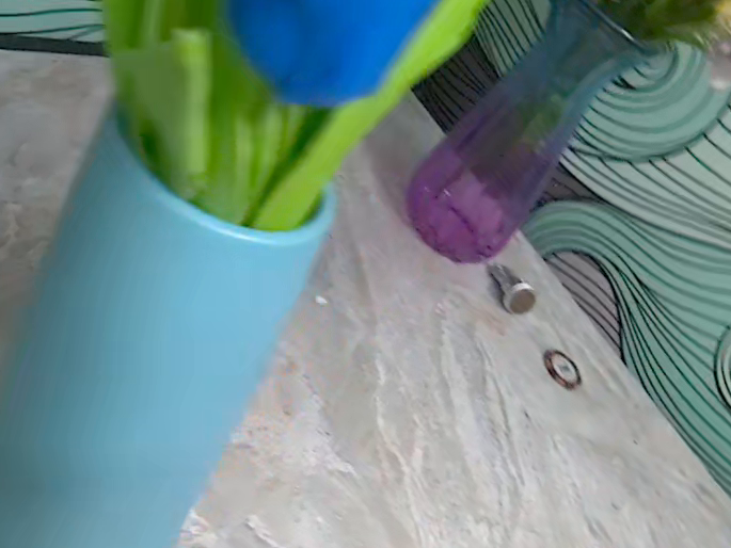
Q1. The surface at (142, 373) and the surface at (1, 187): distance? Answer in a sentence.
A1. Between the surface at (142, 373) and the surface at (1, 187), the distance is 11.9 in.

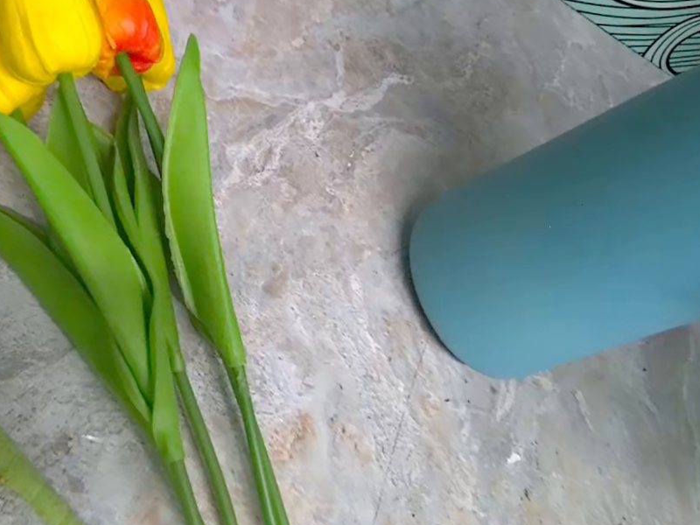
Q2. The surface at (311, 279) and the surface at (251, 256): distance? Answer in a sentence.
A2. Between the surface at (311, 279) and the surface at (251, 256), the distance is 1.4 in.

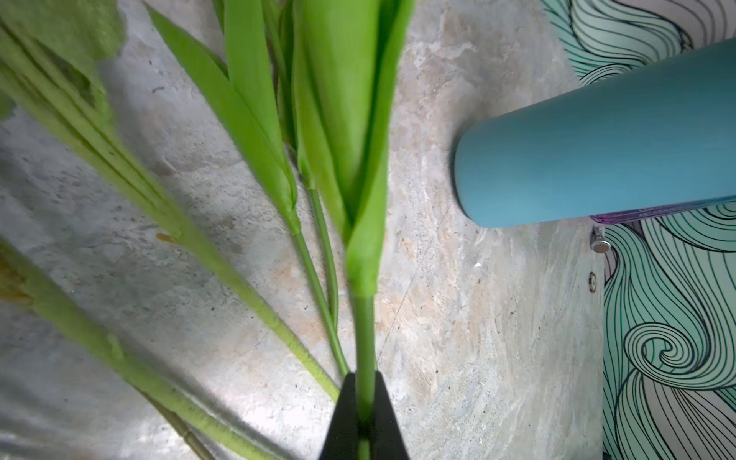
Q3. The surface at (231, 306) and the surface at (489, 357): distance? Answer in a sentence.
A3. Between the surface at (231, 306) and the surface at (489, 357), the distance is 10.9 in.

